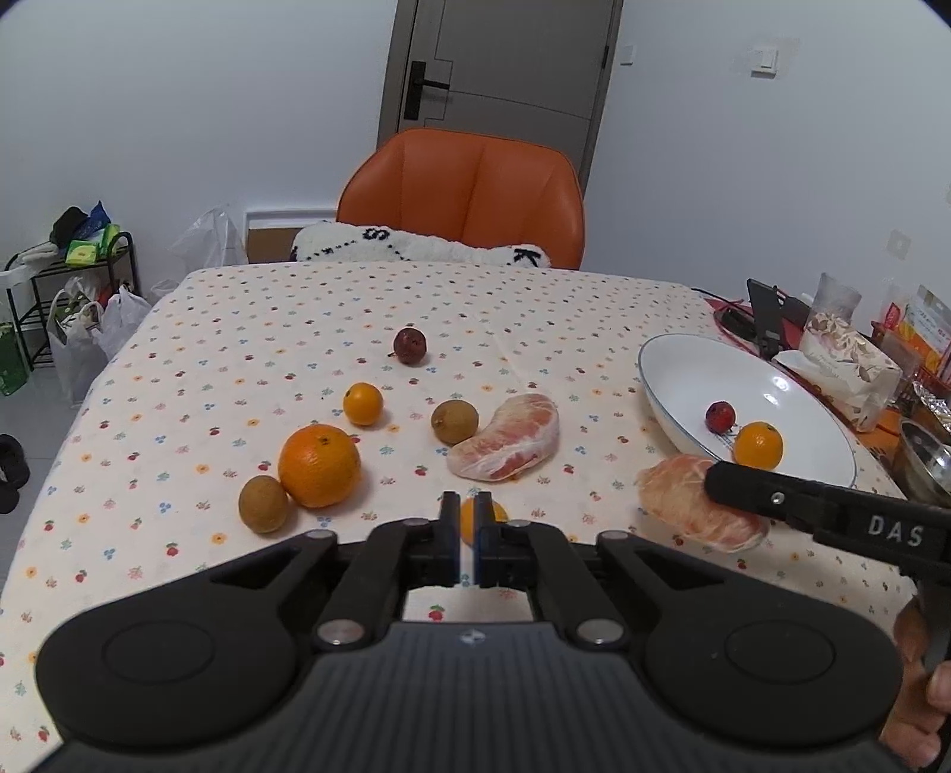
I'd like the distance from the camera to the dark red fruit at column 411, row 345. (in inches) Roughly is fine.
About 12 inches
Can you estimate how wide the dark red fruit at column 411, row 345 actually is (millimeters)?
About 27 millimeters
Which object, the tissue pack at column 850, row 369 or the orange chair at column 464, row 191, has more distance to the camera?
The orange chair
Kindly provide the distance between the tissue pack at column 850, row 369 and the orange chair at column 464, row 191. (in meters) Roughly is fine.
About 0.72 meters
